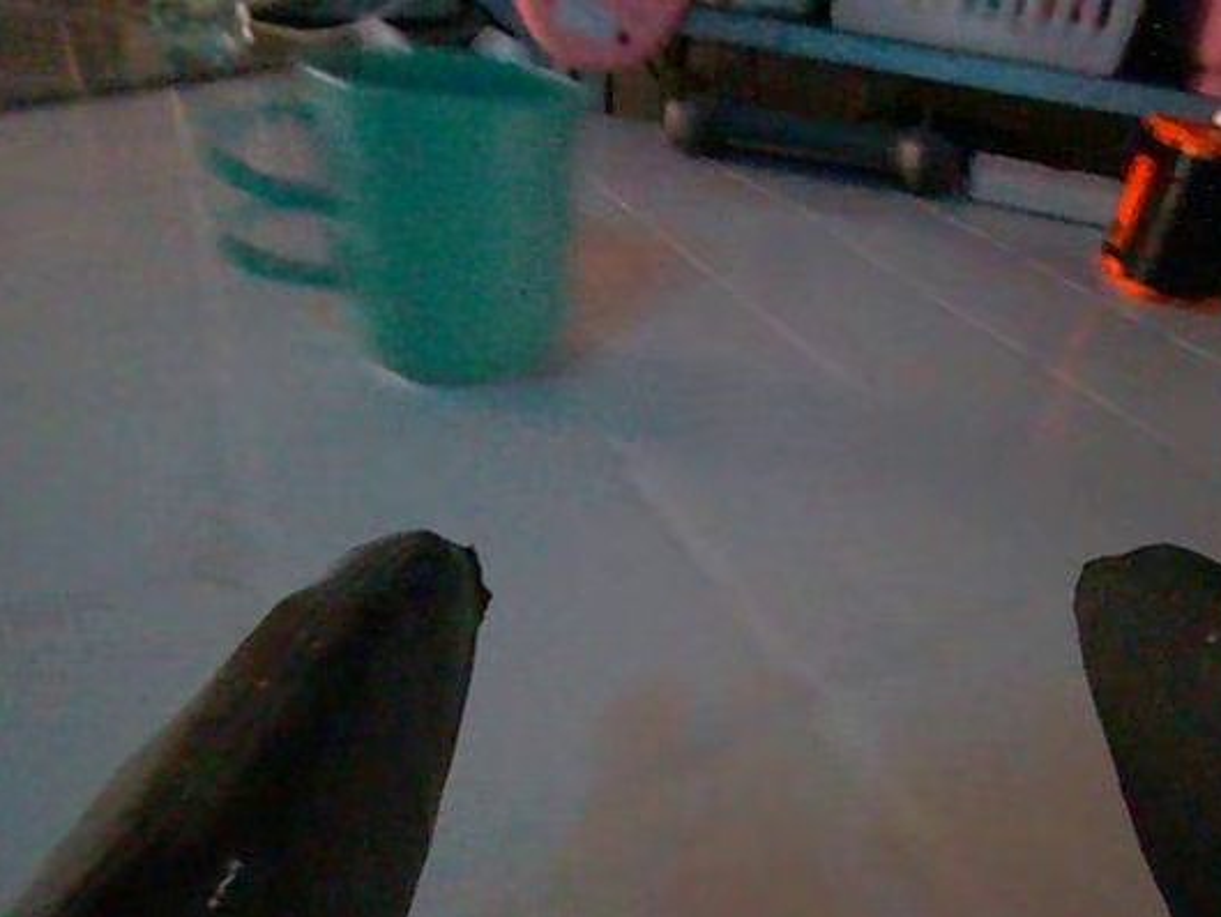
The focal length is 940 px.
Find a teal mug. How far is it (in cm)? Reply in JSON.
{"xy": [484, 263], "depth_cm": 28.4}
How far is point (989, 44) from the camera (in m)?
0.653
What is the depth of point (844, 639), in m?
0.228
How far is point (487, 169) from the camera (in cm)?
26.6
